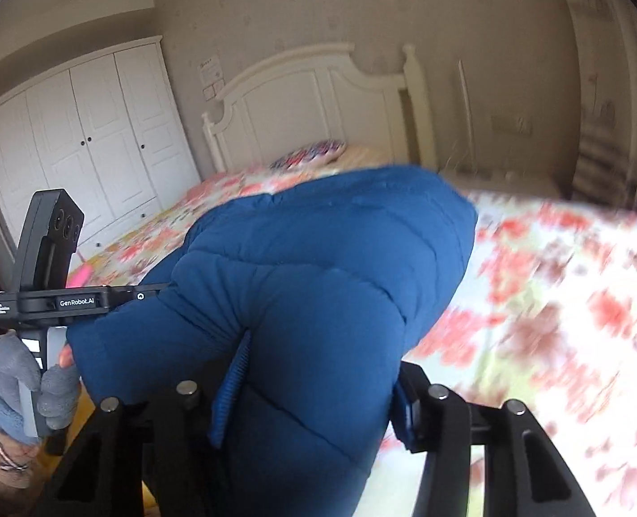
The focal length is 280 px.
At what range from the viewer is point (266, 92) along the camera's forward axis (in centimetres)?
144.3

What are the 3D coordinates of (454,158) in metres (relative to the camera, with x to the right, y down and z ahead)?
(0.639, -0.478, 1.136)

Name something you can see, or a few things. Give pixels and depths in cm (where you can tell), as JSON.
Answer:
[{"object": "white wardrobe", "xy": [83, 153]}, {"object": "patterned pillow", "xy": [311, 153], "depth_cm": 119.7}, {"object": "white headboard", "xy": [316, 103], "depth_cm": 134.0}, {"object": "jacket", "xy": [316, 287], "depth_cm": 9.6}, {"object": "bed", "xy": [539, 309], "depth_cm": 22.5}]

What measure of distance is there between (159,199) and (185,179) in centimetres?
29.9

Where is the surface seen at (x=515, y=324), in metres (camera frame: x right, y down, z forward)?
(0.199, 0.065, 0.222)

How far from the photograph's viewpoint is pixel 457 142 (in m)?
1.085

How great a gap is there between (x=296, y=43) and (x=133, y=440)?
1.692 metres

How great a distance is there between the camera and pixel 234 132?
5.787 ft

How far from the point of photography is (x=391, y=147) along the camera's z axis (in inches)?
49.81

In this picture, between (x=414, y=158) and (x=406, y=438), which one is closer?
(x=406, y=438)

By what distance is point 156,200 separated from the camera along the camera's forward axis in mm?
2116

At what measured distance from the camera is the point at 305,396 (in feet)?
0.244

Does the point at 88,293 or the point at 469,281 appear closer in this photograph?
the point at 88,293

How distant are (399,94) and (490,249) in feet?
3.490

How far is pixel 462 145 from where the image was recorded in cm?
108.0

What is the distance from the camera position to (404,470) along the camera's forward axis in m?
0.140

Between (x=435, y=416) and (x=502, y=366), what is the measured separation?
0.602ft

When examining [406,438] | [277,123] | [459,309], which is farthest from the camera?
[277,123]
